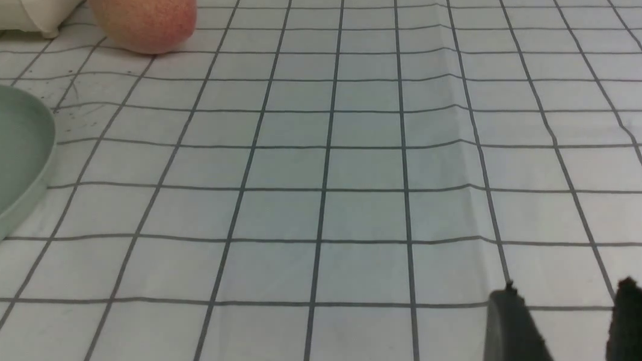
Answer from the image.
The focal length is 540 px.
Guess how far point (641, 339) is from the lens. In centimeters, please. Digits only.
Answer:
9
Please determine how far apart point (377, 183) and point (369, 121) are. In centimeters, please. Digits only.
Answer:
6
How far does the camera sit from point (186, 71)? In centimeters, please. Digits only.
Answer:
42
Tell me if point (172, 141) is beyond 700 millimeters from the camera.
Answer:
nope
